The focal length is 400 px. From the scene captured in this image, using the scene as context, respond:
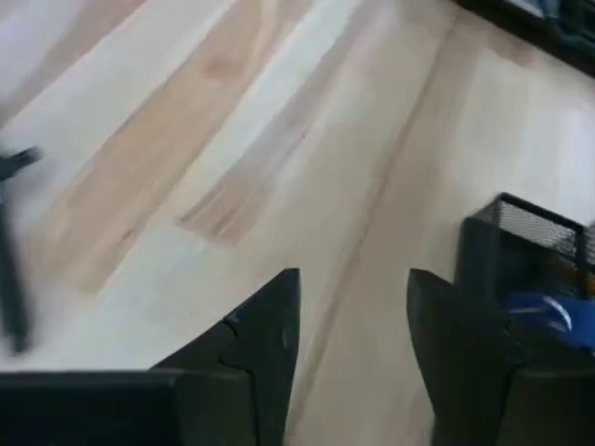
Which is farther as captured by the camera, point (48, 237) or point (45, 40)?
point (45, 40)

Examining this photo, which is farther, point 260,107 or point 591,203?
point 591,203

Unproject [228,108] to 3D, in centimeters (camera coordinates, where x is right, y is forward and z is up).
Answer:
(-3.9, 23.6, 6.7)

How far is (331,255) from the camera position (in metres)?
0.21

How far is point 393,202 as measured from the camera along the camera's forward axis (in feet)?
0.76

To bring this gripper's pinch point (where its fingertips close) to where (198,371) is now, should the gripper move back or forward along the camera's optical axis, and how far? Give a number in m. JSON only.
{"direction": "back", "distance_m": 0.051}

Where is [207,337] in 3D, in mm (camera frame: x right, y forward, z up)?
(-15, 68, -19)

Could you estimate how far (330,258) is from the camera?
0.688 ft

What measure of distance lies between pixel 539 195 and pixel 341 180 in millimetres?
139

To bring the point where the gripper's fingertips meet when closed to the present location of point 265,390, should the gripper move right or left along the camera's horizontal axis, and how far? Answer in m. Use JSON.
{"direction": "left", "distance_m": 0.022}

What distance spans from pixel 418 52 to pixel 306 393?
9.65 inches

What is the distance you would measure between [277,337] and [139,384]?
3.9 centimetres

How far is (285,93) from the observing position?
0.25m

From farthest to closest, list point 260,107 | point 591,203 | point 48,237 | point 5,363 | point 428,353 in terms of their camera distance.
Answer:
point 591,203, point 260,107, point 48,237, point 5,363, point 428,353

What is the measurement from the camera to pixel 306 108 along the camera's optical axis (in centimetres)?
24.7

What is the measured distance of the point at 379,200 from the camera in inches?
9.06

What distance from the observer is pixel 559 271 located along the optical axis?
0.21 m

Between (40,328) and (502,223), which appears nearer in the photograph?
(40,328)

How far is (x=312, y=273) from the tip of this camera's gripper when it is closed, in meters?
0.10

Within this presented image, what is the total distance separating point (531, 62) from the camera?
31.2cm

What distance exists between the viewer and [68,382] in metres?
0.04

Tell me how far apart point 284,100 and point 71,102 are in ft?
0.38

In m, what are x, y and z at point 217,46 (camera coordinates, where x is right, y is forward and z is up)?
(-0.050, 0.253, 0.110)

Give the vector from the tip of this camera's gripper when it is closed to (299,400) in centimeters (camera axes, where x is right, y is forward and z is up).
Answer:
(-1.6, 7.0, -6.1)

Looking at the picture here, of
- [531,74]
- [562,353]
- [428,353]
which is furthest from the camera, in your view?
[531,74]

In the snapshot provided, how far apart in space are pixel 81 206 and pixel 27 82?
0.260ft

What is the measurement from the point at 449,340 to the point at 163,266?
0.479 feet
